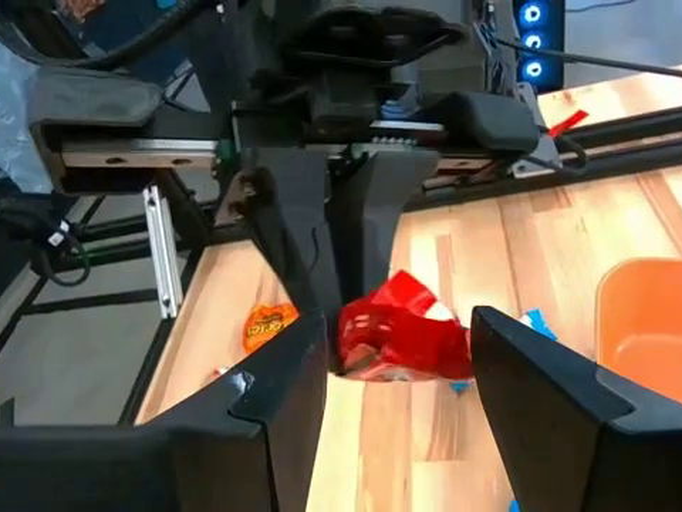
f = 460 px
What's the length of the vector from the spot at [418, 255] to the spot at [262, 108] (inches)? Roughly is fine. Tell me briefly. -> Roughly 14 inches in a straight line.
Looking at this photo, what's the depth of the spot at [350, 138] (inches)? Roughly is fine. Tell me briefly. -> The depth is 7 inches.
Do you think the spot at [607, 221] or the spot at [262, 108] is closer to the camera? Tell me briefly. -> the spot at [262, 108]
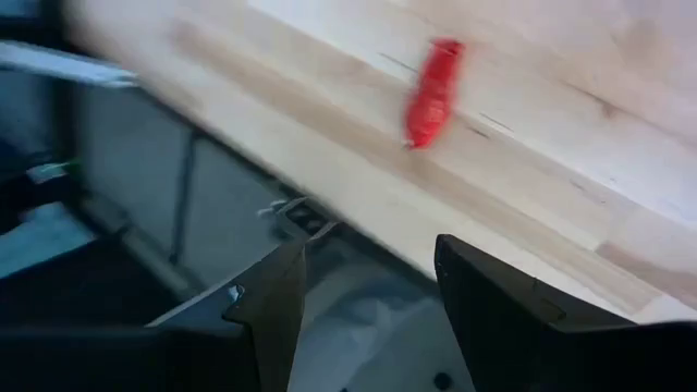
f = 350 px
What's the length of the vector from the spot at [121, 27] to the spot at [391, 149] (inches)? Roughly is fine. Tell me briefly. -> Roughly 15 inches in a straight line.
Looking at this photo, what's the depth of the spot at [671, 190] (inches)? Roughly is fine. Tell me briefly. -> The depth is 8 inches.
Do you think the spot at [628, 243] or the spot at [121, 27] is closer to the camera? Tell me briefly. -> the spot at [628, 243]
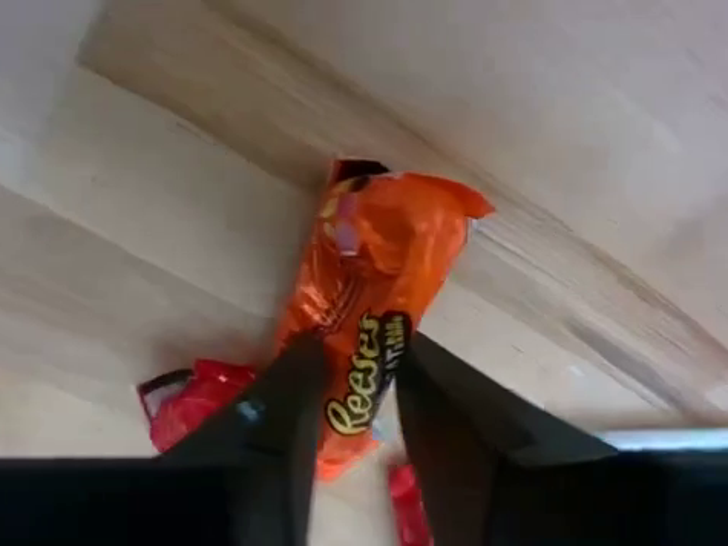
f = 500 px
What's the length of the vector from the spot at [97, 421] to the spot at [711, 189] (inches)? Roughly is fine. Tell me briefly. -> Roughly 7 inches in a straight line.
Looking at this photo, what's the depth of the spot at [164, 98] (inches)? Roughly is fine. Tell me briefly. -> The depth is 4 inches.
Do you think the spot at [97, 421] or the spot at [232, 154] is closer to the camera? Tell me briefly. -> the spot at [232, 154]
